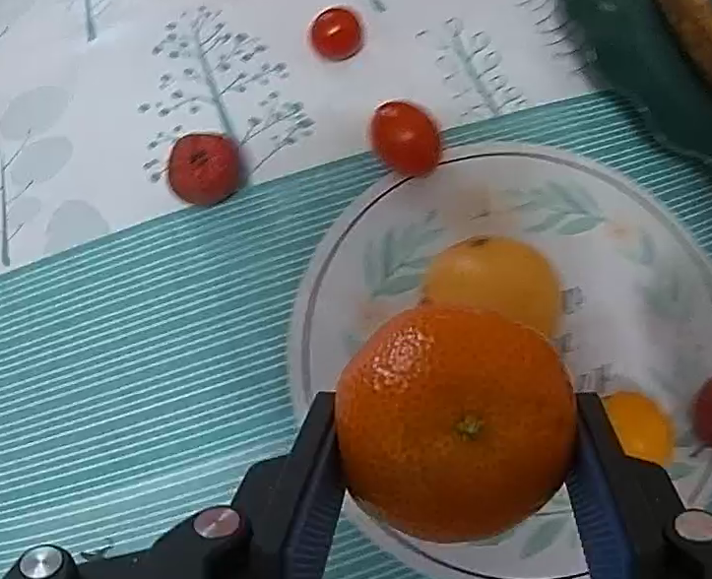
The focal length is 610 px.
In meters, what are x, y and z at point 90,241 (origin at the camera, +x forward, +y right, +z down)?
(0.265, -0.126, -0.021)

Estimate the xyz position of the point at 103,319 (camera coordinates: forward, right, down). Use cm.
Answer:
(25.2, -11.2, 1.4)

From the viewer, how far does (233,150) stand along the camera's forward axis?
0.26 metres

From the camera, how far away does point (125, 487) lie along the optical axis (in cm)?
22.7

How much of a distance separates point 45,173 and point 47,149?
0.59 inches

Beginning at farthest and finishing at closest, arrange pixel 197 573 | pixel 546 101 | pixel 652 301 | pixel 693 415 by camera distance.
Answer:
pixel 546 101, pixel 652 301, pixel 693 415, pixel 197 573

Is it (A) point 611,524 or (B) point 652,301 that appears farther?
(B) point 652,301

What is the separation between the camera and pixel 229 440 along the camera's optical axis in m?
0.23

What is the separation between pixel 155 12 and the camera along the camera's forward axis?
0.32 meters

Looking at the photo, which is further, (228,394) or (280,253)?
(280,253)

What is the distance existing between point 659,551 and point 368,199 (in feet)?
0.72

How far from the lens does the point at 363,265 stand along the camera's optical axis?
0.26m

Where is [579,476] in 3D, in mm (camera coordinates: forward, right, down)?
(99, 39, 34)

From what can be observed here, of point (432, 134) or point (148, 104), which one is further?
point (148, 104)

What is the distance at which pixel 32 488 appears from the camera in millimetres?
225

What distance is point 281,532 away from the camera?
8.1 centimetres

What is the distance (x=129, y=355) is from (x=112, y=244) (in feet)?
0.17

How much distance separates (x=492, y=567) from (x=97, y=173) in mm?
251

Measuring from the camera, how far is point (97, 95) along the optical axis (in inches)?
11.58

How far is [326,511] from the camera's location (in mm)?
96

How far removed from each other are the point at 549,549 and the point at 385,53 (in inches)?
9.86

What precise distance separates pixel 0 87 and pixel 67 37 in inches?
1.96

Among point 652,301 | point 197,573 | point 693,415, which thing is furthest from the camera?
point 652,301
